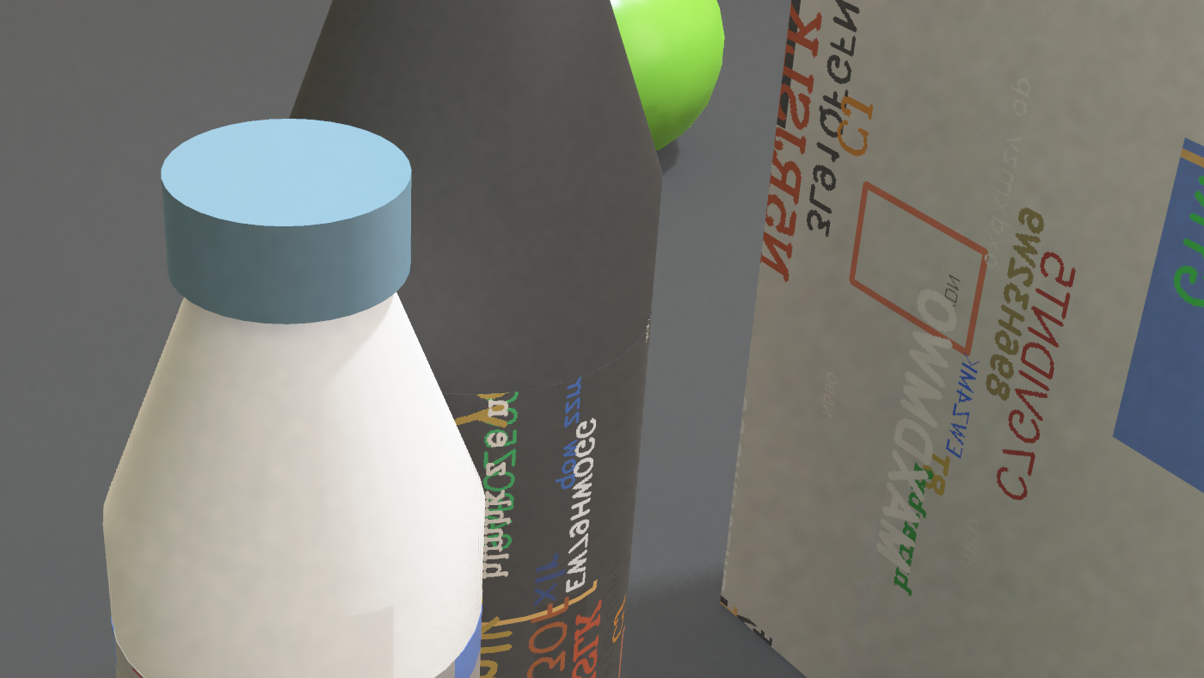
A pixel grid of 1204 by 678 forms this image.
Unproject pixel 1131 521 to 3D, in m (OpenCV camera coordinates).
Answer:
(0.088, 0.030, 0.308)

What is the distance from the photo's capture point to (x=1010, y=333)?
319 millimetres

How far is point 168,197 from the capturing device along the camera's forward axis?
0.716 feet

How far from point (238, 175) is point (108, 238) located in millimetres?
340

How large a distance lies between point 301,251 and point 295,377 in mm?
17

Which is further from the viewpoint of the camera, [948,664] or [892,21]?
[948,664]

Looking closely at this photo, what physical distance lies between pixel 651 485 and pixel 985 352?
0.474 feet

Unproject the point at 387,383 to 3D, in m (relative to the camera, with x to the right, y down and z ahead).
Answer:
(-0.027, 0.006, 0.230)

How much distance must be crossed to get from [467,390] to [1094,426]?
0.357 feet

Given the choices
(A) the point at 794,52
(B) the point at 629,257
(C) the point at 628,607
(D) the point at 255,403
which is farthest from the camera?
(C) the point at 628,607

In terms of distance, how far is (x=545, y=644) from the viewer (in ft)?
0.991

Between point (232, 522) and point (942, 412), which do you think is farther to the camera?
point (942, 412)

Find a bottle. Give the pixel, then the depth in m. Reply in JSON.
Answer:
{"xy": [293, 431], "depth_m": 0.224}

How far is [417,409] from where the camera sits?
23.5cm

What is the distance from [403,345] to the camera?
0.766ft

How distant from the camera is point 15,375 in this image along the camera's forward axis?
480mm

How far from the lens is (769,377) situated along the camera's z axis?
0.379 metres

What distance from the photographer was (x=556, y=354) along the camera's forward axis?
27.3cm
